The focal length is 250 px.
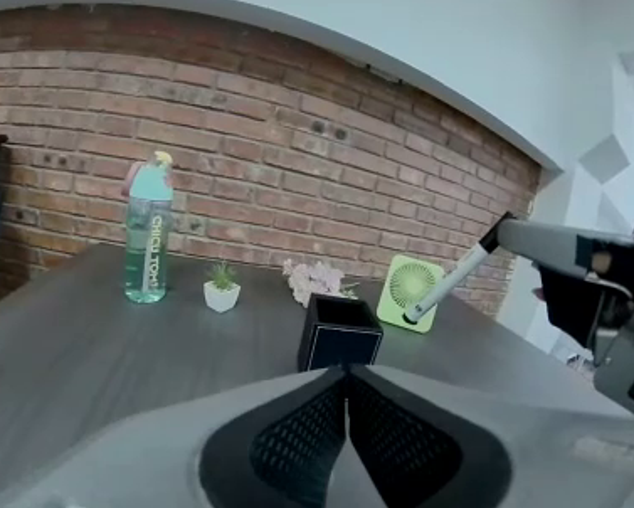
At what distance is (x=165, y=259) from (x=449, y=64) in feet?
3.036

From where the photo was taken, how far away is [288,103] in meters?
0.675

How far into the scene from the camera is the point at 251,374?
0.354m

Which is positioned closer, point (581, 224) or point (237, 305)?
point (237, 305)

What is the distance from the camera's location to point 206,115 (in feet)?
2.092

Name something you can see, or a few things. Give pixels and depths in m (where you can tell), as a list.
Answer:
- holder (338, 332): 0.304 m
- marker (448, 286)

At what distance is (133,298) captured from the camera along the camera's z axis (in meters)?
0.446

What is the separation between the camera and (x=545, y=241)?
129 millimetres

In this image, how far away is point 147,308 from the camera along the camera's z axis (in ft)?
1.445

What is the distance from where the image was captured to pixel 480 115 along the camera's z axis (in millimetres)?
711

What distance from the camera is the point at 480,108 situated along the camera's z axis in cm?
66.8

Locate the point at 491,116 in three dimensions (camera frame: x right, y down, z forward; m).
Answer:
(0.604, -0.487, 0.692)

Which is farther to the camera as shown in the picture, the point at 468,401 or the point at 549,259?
the point at 549,259

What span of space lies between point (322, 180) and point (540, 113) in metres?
0.971

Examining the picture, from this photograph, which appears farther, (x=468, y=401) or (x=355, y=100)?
(x=355, y=100)

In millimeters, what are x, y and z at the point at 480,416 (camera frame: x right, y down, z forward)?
(49, 52, 62)

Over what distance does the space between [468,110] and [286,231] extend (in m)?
0.754

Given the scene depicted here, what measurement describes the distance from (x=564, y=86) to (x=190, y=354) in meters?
1.670
